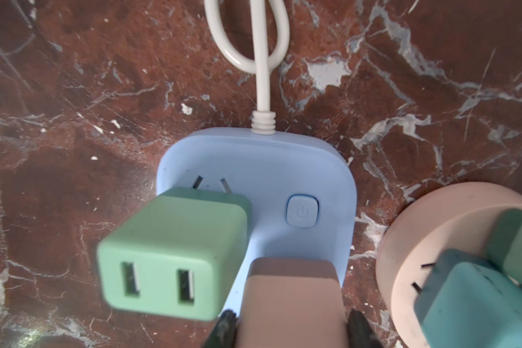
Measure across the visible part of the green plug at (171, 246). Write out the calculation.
True size ~ 4.8 cm
Edges: (164, 315), (179, 187)
Size in pixels = sqrt((179 - 164)**2 + (315 - 187)**2) = 129 px
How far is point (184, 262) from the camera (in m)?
0.08
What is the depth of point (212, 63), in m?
0.13
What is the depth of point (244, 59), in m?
0.12
